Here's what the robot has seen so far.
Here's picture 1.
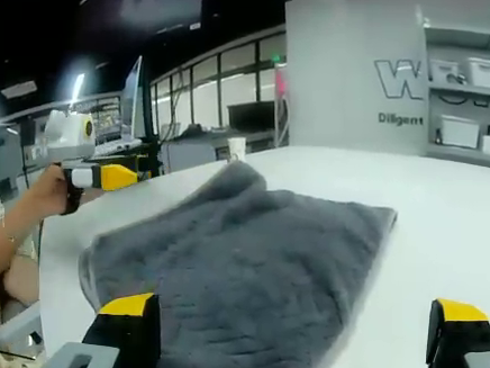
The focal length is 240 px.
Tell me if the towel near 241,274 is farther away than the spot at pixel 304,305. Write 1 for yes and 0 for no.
1

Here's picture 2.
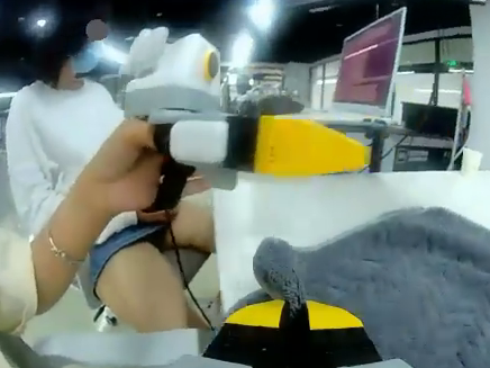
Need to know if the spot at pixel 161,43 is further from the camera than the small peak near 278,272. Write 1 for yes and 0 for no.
1

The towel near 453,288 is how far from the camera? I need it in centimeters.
13

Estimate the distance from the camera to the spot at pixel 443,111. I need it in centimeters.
219

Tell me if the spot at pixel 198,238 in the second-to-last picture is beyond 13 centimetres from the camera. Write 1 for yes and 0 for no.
1

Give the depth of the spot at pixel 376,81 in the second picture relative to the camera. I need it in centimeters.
40

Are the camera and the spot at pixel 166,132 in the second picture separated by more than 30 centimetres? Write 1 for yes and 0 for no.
0

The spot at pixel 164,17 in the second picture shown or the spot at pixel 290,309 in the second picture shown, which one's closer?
spot at pixel 290,309 in the second picture shown

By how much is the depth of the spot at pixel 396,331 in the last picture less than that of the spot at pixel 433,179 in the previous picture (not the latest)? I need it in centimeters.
37

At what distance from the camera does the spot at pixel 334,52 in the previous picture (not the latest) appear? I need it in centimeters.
235

